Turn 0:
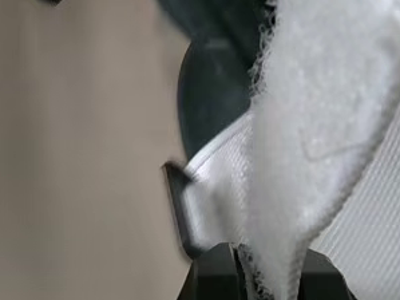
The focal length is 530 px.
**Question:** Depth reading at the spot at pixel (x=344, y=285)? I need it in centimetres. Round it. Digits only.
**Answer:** 7

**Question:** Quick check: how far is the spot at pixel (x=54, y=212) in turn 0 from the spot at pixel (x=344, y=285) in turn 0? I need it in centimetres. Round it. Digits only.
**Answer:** 18

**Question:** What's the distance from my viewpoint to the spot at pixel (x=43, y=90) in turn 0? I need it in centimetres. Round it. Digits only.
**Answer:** 26

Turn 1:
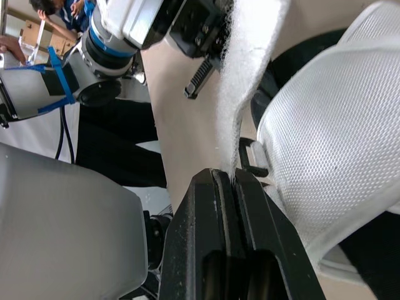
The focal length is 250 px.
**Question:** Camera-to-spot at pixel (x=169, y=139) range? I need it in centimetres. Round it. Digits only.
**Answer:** 34

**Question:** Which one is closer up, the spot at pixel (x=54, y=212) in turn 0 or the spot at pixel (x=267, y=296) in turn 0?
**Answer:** spot at pixel (x=267, y=296) in turn 0

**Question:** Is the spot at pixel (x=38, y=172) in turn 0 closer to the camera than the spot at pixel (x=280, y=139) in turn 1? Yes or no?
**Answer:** no

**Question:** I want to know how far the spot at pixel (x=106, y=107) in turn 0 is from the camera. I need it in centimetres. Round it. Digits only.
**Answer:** 24

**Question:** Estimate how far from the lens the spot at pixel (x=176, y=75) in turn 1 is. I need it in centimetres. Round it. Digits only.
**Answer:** 35

